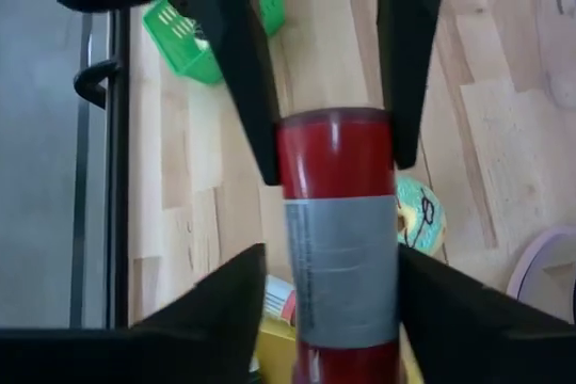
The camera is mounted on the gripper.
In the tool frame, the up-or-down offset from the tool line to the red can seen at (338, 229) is 0.019 m up.
